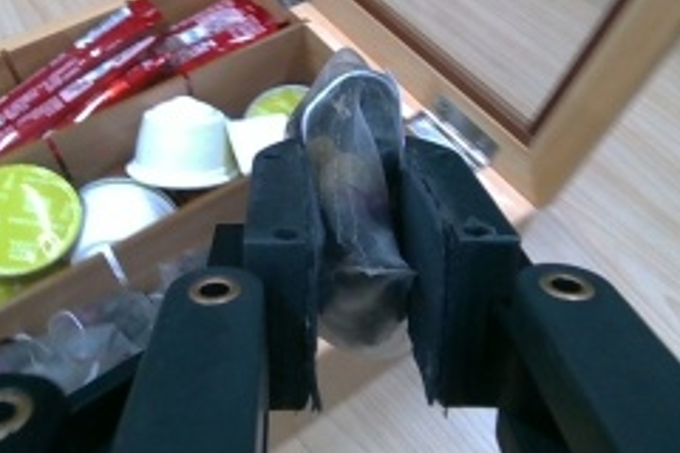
**Does dragging the box at (528, 137) rightward take it away from the middle of the image?**
yes

**If something struck the lid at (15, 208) on its right as seen in the photo, would the lid move toward the middle or the edge of the frame?**
the edge

**Suppose the robot picks up the cup, then the lid. Which way does its hand move between the picks, right or left?**
left

**If something struck the cup on its right as seen in the photo, would the cup move toward the edge or the middle of the frame?**
the edge

